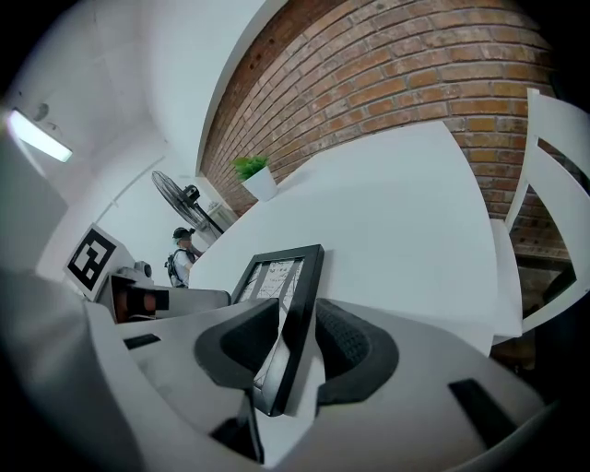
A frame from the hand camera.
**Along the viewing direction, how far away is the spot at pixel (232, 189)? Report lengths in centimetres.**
181.5cm

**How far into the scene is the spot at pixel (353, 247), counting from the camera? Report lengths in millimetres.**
138mm

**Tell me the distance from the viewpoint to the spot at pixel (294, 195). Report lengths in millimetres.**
354mm

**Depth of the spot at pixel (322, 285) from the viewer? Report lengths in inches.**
4.8in

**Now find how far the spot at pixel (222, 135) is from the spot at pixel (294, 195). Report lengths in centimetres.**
125.3cm

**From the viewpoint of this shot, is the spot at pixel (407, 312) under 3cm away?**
no

